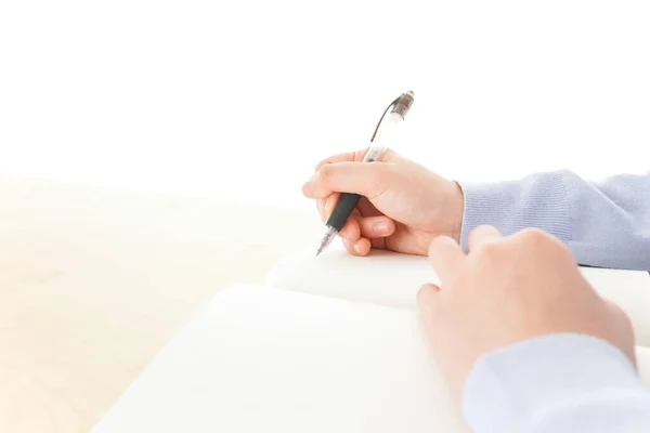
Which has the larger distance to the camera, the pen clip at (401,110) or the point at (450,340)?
the pen clip at (401,110)
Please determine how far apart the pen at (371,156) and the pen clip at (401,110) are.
roughly 3.9 cm
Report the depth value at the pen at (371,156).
roughly 64.4 cm
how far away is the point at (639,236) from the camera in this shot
roughly 60.3 cm
